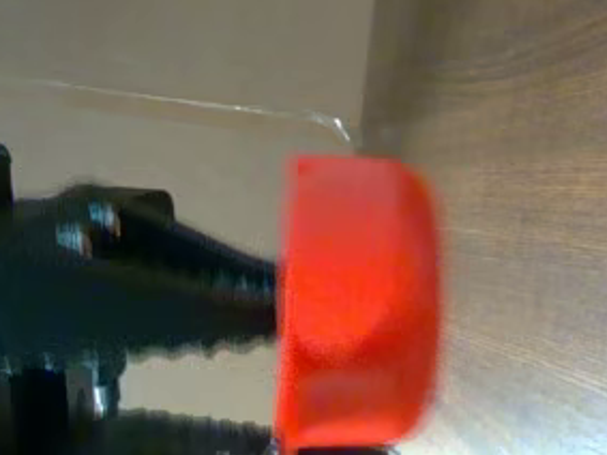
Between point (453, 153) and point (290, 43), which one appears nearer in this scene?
point (453, 153)

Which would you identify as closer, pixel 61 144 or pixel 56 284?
pixel 56 284

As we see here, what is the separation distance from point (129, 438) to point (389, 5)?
2.347 ft

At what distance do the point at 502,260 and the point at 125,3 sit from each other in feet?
1.846

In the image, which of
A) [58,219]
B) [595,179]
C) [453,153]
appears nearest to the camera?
[58,219]

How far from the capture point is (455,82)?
1.900 ft

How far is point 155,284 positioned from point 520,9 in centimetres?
43.2

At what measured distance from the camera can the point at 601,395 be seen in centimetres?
34.7

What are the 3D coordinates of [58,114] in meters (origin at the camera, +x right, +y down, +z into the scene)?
(-0.284, -0.131, 0.805)

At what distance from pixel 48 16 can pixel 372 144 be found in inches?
15.70

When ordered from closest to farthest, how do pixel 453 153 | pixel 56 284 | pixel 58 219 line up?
pixel 56 284 < pixel 58 219 < pixel 453 153

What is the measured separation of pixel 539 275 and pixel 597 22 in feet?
0.480

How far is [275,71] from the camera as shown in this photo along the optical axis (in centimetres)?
85.2

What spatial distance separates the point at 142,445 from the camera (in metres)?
0.155

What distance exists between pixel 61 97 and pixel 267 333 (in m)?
0.752

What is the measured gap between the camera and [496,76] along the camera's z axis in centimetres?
50.3

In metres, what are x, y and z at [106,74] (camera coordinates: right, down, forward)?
(-0.231, -0.179, 0.813)

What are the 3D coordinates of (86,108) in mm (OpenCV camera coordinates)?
(-253, -139, 811)

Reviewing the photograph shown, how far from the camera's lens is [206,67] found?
836 millimetres

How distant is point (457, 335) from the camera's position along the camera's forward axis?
519mm

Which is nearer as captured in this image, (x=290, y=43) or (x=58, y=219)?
(x=58, y=219)

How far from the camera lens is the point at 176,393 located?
83.5 cm

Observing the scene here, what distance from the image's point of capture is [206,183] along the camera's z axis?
0.845m
